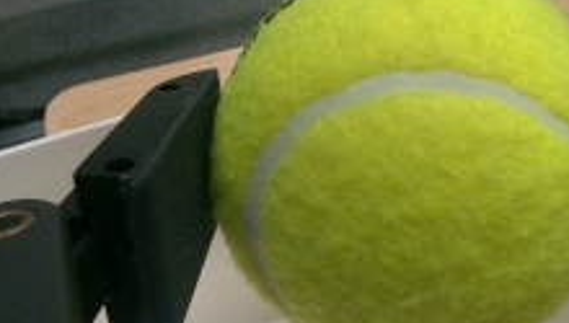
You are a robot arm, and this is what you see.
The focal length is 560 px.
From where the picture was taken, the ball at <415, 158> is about 75 millimeters away.
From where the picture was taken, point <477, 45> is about 77 millimeters away.
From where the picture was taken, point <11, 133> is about 1388 millimeters away.
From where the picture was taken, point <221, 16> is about 1549 millimeters away.
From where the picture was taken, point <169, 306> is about 87 millimeters away.
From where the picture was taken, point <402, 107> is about 75 millimeters away.
